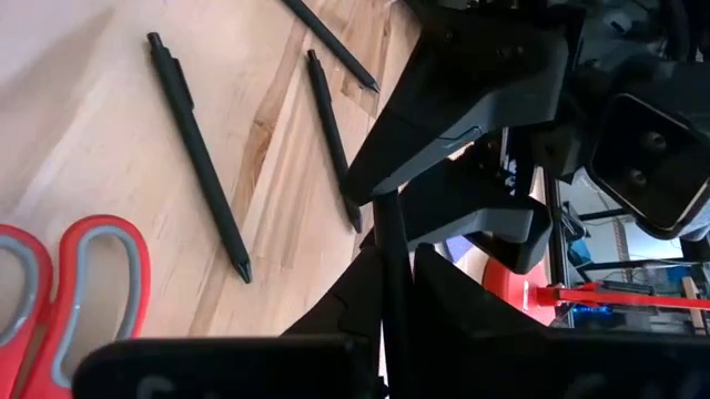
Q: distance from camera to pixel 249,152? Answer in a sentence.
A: The estimated depth of pixel 249,152 from the camera is 8.9 in.
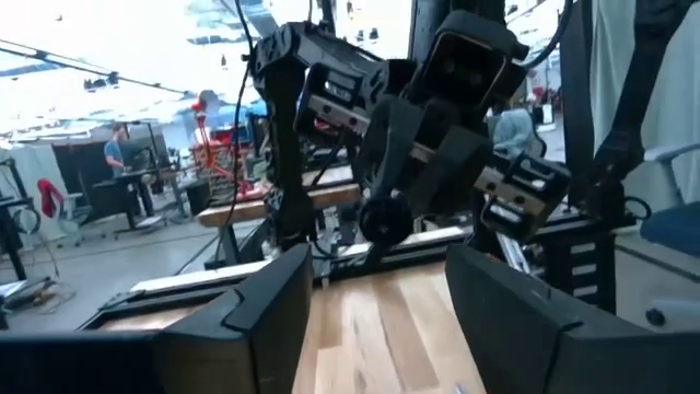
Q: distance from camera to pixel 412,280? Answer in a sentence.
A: The estimated depth of pixel 412,280 from the camera is 23.6 in.
